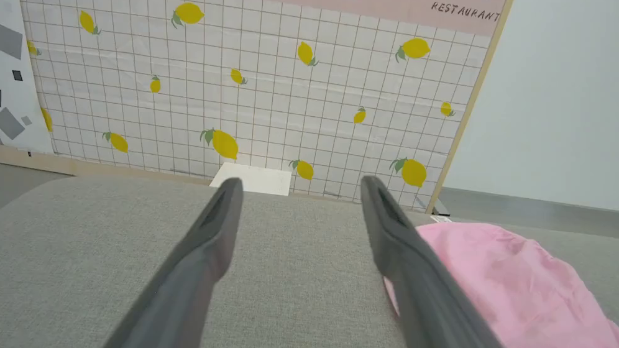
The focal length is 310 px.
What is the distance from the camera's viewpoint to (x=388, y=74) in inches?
31.81

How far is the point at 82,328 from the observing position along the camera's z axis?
22.1 cm

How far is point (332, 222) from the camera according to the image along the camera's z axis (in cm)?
39.9

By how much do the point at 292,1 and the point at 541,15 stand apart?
764mm

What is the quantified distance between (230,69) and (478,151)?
902 millimetres

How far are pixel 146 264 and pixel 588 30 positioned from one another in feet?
4.317

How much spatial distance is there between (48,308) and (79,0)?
821 millimetres

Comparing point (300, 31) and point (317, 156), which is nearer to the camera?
point (300, 31)

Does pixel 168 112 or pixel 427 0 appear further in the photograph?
pixel 168 112

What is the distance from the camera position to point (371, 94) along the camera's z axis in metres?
0.831

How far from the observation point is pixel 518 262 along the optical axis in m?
0.292

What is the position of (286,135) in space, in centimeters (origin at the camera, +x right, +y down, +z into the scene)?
(-6.9, -11.7, 88.9)

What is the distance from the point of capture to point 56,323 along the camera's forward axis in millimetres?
220

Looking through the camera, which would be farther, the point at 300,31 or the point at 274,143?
the point at 274,143

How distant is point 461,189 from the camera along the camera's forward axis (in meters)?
1.196

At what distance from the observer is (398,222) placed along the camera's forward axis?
0.292 feet

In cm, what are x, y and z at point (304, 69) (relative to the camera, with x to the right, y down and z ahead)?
(-1.6, -27.9, 80.1)

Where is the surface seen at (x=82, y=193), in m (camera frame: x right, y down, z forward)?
(-0.300, 0.026, 0.377)

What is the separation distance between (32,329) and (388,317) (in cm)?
28.9

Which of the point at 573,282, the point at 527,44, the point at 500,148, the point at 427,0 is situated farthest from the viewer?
the point at 500,148

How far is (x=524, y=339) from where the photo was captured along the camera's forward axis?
0.227m

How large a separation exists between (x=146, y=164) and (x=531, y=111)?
1.293 m

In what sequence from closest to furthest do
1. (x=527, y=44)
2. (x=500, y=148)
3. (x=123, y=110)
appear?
(x=123, y=110) → (x=527, y=44) → (x=500, y=148)
